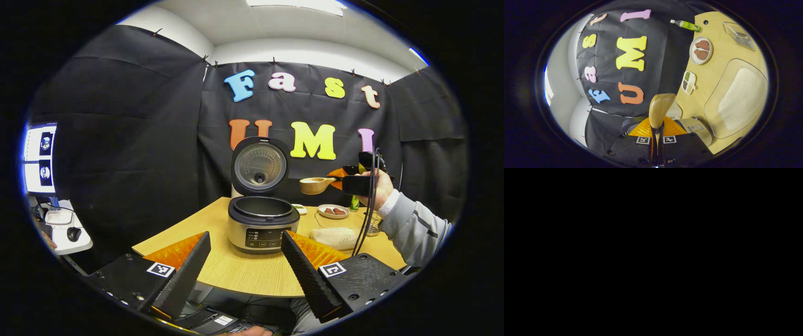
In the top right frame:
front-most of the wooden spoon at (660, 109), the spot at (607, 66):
wooden spoon at (660, 109)
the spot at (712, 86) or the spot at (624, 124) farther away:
spot at (712, 86)
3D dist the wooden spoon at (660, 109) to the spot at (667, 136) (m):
0.038
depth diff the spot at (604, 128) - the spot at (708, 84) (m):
0.339
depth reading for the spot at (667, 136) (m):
0.062
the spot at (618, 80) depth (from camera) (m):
0.677
